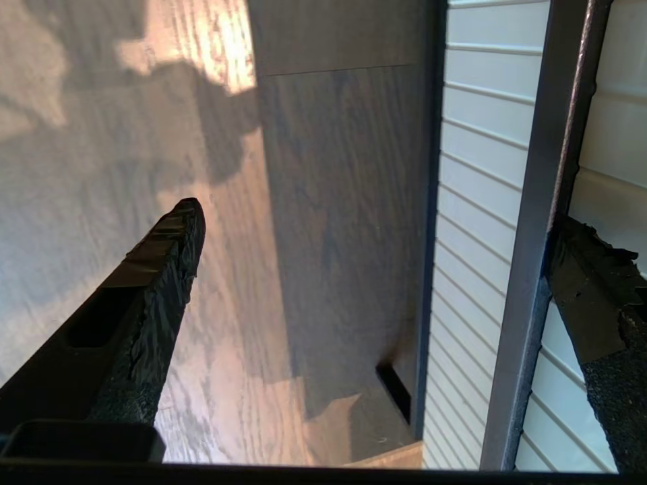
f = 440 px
Operator: Depth-wise, which is further back, point <476, 211> or point <54, 319>?
Robot: Point <54, 319>.
Operator: How far back from the lens is point <231, 338> in centimetres?
Robot: About 43.4 centimeters.
Operator: Tell me which of point <299, 315> and point <227, 49> sits nearer to the lens.
Robot: Point <227, 49>.
